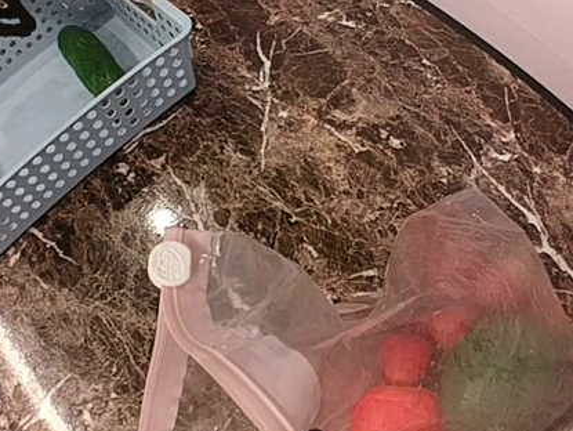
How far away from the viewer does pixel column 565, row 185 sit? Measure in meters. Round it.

roughly 0.41 meters

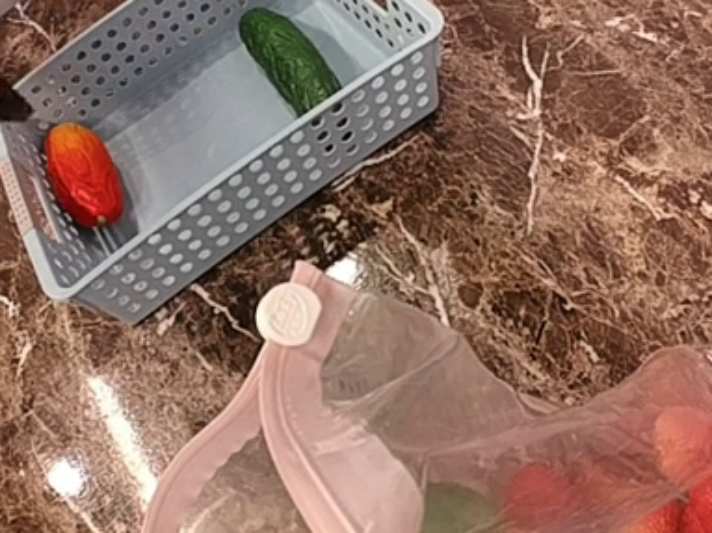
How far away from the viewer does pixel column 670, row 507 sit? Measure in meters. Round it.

roughly 0.26 meters

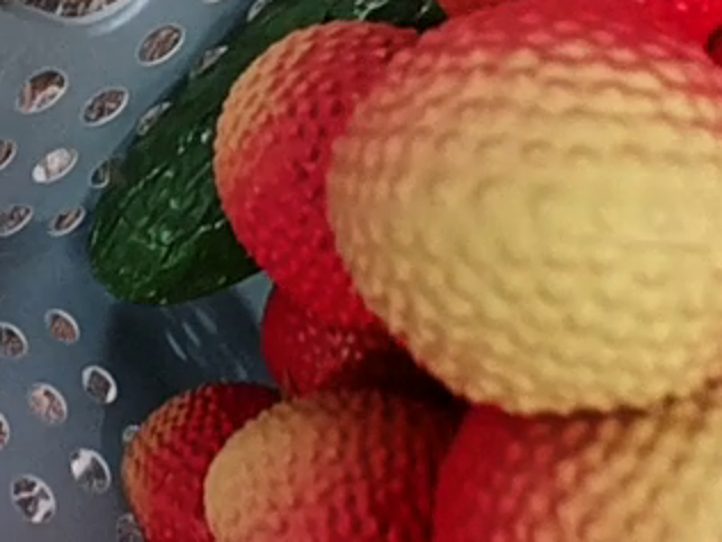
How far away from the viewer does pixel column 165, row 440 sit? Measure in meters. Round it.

roughly 0.12 meters

